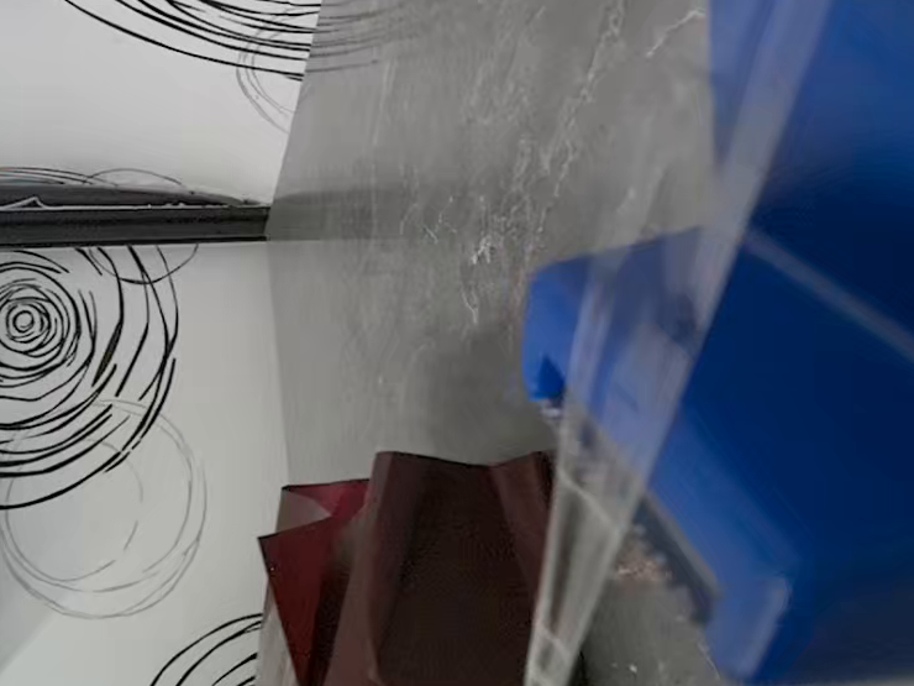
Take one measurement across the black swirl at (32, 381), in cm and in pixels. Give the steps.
True size ≈ 24.4 cm
Edge pixels: (30, 250), (34, 505)
Size in the image = √((34 − 30)² + (505 − 250)²) = 255 px
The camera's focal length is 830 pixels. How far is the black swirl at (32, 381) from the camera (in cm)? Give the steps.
Depth = focal length × true size / size in the image = 830 × 24.4 / 255 = 79.4 cm
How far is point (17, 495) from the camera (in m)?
0.817
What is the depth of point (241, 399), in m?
0.902
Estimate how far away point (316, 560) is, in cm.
21.8
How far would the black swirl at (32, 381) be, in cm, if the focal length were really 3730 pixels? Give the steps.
Depth = focal length × true size / size in the image = 3730 × 24.4 / 255 = 356.9 cm
